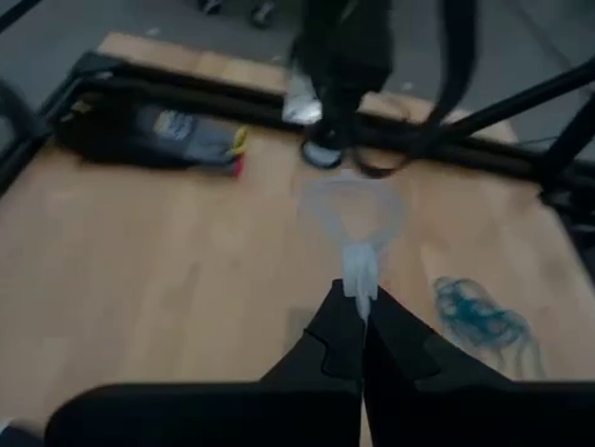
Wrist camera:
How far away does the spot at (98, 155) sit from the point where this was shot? 0.489 m
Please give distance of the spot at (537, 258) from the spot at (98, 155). 0.578 m
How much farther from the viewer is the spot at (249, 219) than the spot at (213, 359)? 0.118 m
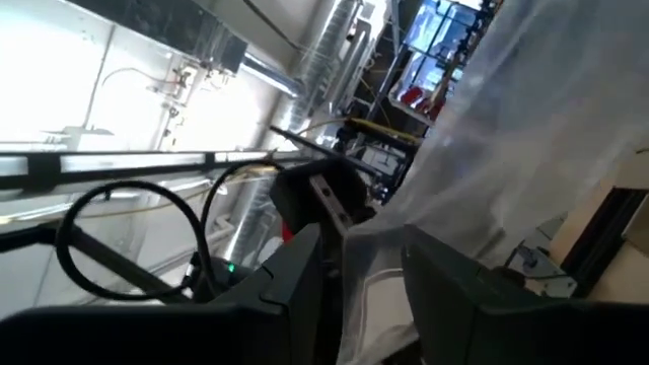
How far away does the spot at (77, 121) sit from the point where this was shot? 2.078 m
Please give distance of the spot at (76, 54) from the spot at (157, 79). 0.658 m
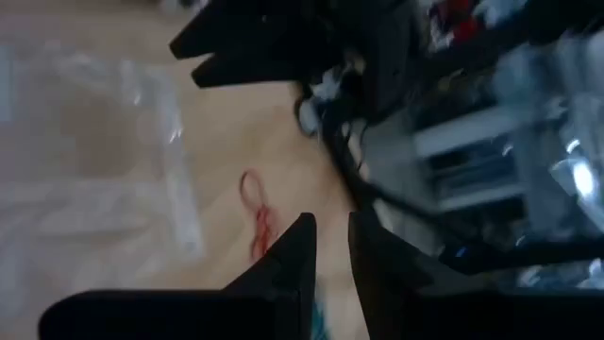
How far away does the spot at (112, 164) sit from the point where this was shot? 0.209 m
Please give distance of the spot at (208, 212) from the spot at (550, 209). 4.900 m
